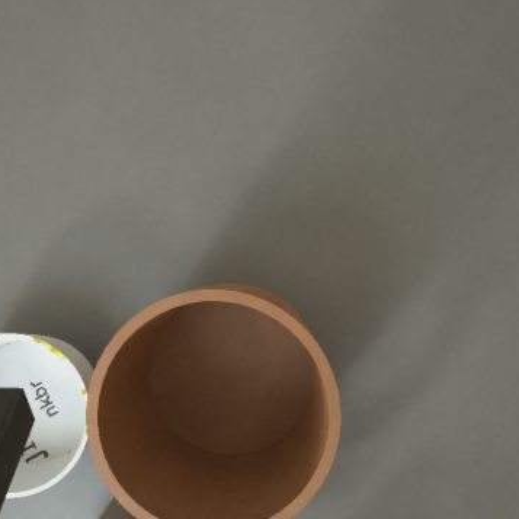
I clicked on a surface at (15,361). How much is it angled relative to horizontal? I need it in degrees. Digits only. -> 0
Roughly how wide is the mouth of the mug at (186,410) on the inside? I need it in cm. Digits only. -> 7
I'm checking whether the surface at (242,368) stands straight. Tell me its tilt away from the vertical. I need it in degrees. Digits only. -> 90
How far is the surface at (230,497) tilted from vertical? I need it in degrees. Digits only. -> 1
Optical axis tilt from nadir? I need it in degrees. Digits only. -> 2
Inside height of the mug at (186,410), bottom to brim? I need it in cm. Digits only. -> 6
